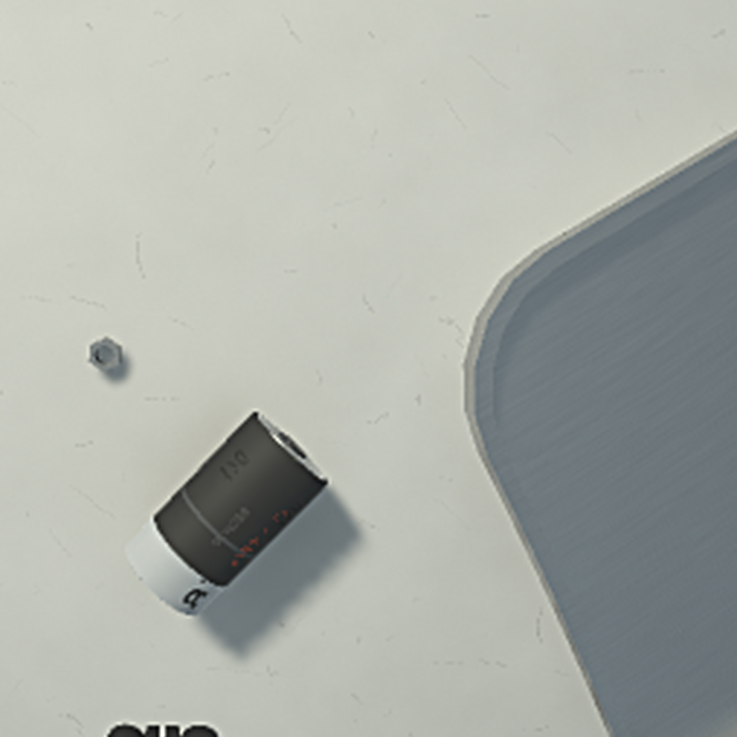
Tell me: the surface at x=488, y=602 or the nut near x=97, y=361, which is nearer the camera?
nut near x=97, y=361

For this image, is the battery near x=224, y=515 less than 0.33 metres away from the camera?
Yes

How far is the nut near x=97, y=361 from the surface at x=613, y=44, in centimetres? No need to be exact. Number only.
21

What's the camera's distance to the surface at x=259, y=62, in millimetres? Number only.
257

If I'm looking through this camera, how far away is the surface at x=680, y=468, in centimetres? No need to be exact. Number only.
30

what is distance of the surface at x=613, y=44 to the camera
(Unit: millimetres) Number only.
279

